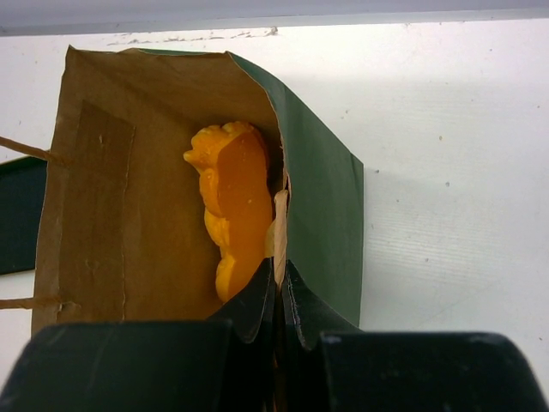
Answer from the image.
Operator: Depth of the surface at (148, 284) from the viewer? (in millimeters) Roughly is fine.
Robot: About 229 millimeters
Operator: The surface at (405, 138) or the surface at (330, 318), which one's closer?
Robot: The surface at (330, 318)
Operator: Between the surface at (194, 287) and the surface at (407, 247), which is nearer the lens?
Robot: The surface at (194, 287)
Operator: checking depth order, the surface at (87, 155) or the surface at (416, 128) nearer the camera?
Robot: The surface at (87, 155)
